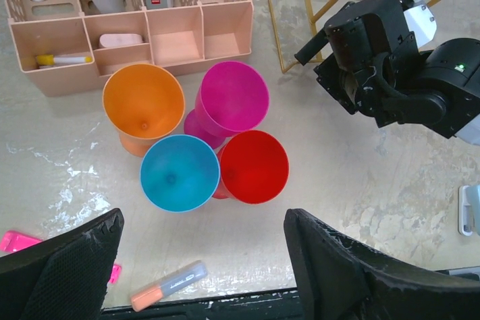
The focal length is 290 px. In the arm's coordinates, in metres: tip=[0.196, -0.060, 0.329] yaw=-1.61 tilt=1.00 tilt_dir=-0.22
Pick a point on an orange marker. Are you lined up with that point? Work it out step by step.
Orange marker: at (169, 285)
Where the gripper would land if lowered straight down: (175, 210)
Gap right in the picture: about 0.010 m (measured parallel to the ground, though from here the point appears left of the landing spot)
Gap up in the picture: about -0.112 m
Picture right, in the arm's axes = (cos(yaw), sin(yaw)) = (cos(-1.61), sin(-1.61)) = (-0.039, -0.999)
Picture up, in the arm's axes = (-sin(yaw), cos(yaw)) = (0.999, -0.039)
Move = gap right * picture right + gap up * picture up = 0.010 * (-0.039, -0.999) + (-0.112) * (0.999, -0.039) = (-0.112, -0.006) m
Goal = tip + move = (0.196, -0.060) + (-0.112, -0.006) = (0.084, -0.066) m
Length of the move = sqrt((-0.112)^2 + (-0.006)^2) = 0.112 m
Lined up (within 0.02 m)? 0.112 >= 0.02, so no
